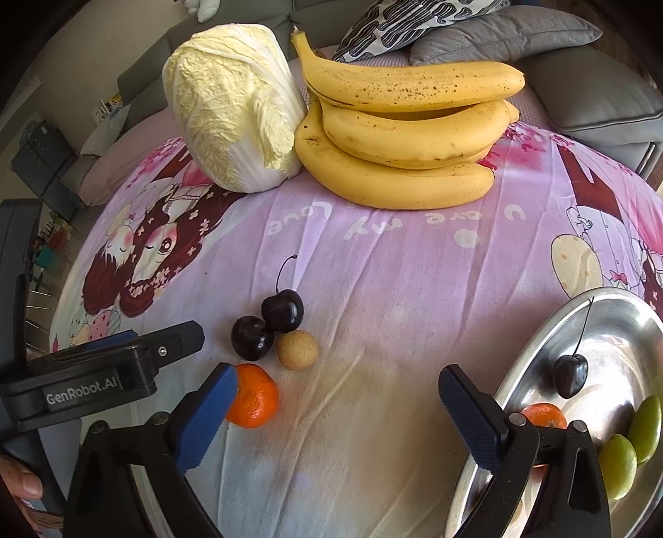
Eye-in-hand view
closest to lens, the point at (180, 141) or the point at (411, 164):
the point at (411, 164)
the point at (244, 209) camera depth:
232 millimetres
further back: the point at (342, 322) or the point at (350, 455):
the point at (342, 322)
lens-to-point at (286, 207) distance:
212 millimetres
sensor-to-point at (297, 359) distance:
145 millimetres
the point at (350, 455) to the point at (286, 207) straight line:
197 millimetres
